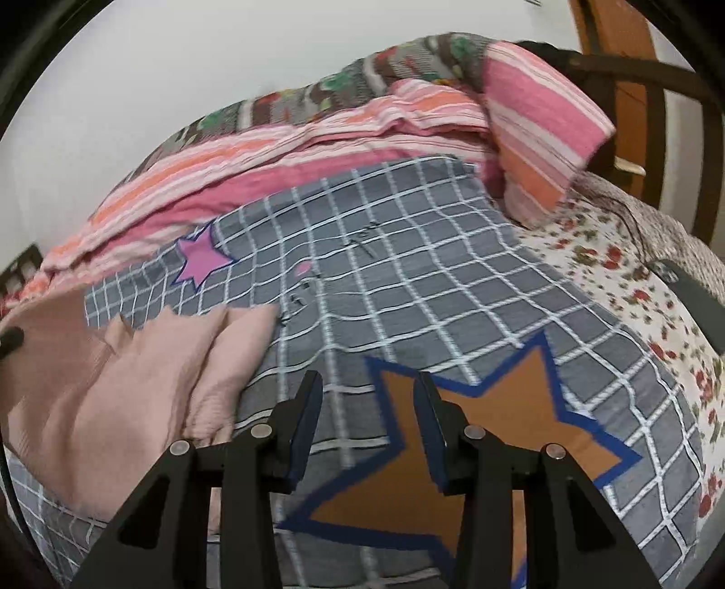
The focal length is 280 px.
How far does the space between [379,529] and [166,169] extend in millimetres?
584

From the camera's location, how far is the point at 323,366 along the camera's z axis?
0.607ft

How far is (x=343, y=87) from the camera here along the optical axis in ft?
1.367

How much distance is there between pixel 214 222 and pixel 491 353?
0.402 m

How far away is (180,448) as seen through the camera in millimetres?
63

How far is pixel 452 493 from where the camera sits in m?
0.064

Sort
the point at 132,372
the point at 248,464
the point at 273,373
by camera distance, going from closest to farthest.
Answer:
the point at 248,464 → the point at 273,373 → the point at 132,372

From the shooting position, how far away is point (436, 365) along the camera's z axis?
17.7cm

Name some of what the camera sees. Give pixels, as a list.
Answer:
- sweater [136, 385]

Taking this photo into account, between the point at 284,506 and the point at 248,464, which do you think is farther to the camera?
the point at 284,506

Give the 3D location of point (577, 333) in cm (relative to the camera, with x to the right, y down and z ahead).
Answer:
(15.3, 1.8, 16.2)

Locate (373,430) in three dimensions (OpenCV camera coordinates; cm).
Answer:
(0.3, 6.7, 14.3)

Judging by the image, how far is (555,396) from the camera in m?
0.129

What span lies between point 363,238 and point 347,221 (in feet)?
0.159

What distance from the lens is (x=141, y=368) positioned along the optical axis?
0.736 feet

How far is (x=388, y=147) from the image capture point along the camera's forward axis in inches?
14.17

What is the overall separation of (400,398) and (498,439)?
9.2 cm

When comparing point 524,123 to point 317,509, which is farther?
point 524,123
